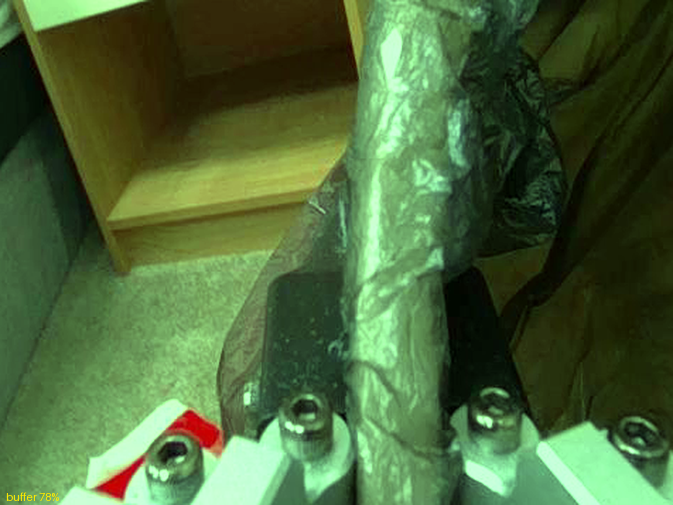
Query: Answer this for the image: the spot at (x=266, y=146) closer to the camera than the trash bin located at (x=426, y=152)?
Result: No
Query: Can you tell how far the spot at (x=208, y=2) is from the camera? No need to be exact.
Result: About 0.97 meters
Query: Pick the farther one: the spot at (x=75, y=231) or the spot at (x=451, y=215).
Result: The spot at (x=75, y=231)
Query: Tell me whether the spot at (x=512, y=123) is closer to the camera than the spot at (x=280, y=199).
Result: Yes
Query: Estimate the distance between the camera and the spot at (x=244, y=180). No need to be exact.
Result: About 0.81 meters
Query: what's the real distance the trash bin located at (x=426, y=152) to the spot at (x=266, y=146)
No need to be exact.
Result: About 0.75 meters
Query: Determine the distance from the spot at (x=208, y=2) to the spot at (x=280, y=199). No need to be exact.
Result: About 0.32 meters
